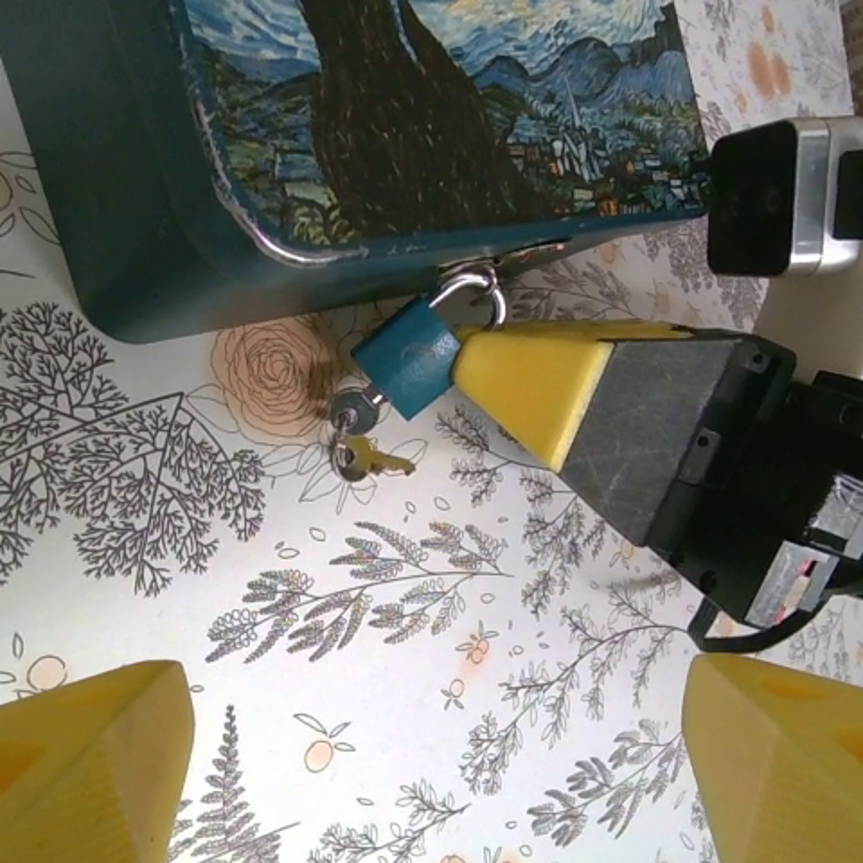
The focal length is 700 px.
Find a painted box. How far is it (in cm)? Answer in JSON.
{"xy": [252, 160], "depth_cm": 10.4}
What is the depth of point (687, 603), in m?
0.320
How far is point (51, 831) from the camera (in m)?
0.061
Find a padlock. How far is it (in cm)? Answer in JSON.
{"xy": [405, 358], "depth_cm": 18.5}
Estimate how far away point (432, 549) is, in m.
0.220
